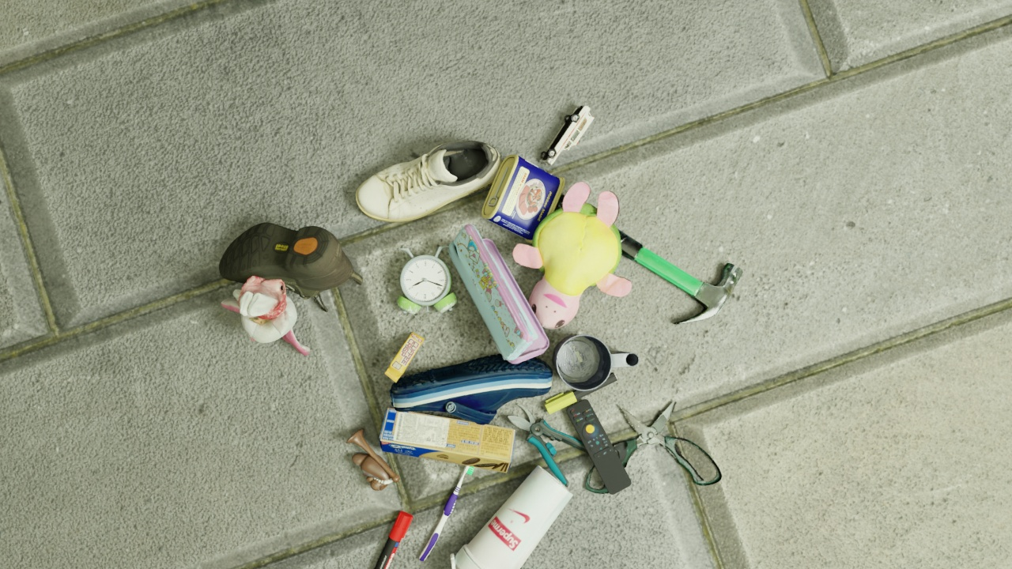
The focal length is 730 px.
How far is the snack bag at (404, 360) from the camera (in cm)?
113.8
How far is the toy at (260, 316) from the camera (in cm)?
108.2
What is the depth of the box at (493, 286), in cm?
109.3
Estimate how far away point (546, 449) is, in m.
1.142
